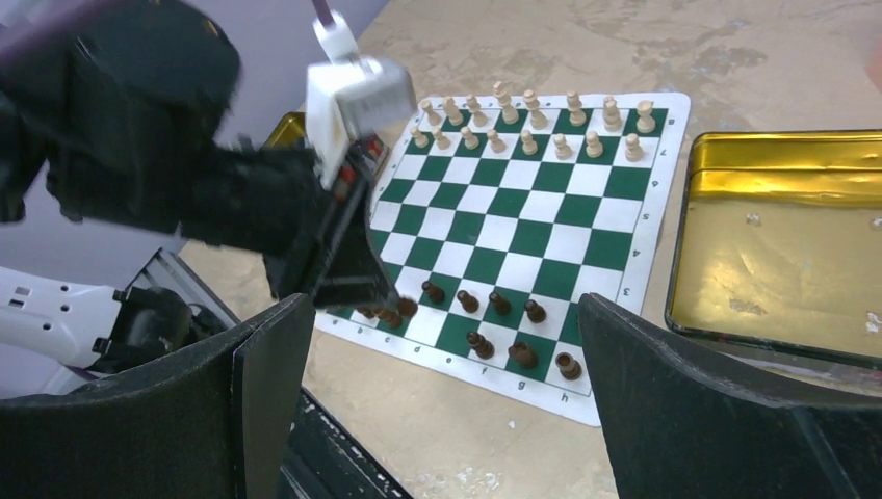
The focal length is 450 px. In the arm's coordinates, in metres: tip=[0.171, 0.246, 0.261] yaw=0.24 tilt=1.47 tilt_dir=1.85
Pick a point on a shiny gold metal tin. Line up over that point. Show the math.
Shiny gold metal tin: at (776, 278)
Spot straight below the gripper: (585, 438)
Offset right in the picture ≈ 0.159 m
Offset up in the picture ≈ 0.099 m
Picture right, in the arm's axes = (cos(yaw), sin(yaw)) = (cos(0.24), sin(0.24)) = (0.971, 0.238)
Picture up, in the arm's axes = (-sin(yaw), cos(yaw)) = (-0.238, 0.971)
Move = offset right × picture right + offset up × picture up = 0.159 × (0.971, 0.238) + 0.099 × (-0.238, 0.971) = (0.131, 0.134) m
New position = tip + move = (0.171, 0.246) + (0.131, 0.134) = (0.302, 0.380) m
Distance to move = √(0.131² + 0.134²) = 0.187 m
Lined up to begin with (within 0.02 m)? 0.187 ≥ 0.02, so no
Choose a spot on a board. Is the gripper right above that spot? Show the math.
Board: at (522, 226)
Spot straight below the gripper: (585, 438)
Offset right in the picture ≈ -0.028 m
Offset up in the picture ≈ 0.204 m
Picture right, in the arm's axes = (cos(yaw), sin(yaw)) = (cos(0.24), sin(0.24)) = (0.971, 0.238)
Picture up, in the arm's axes = (-sin(yaw), cos(yaw)) = (-0.238, 0.971)
Move = offset right × picture right + offset up × picture up = -0.028 × (0.971, 0.238) + 0.204 × (-0.238, 0.971) = (-0.076, 0.191) m
New position = tip + move = (0.171, 0.246) + (-0.076, 0.191) = (0.095, 0.437) m
Distance to move = √((-0.076)² + 0.191²) = 0.206 m
Lined up (within 0.02 m)? 0.206 ≥ 0.02, so no
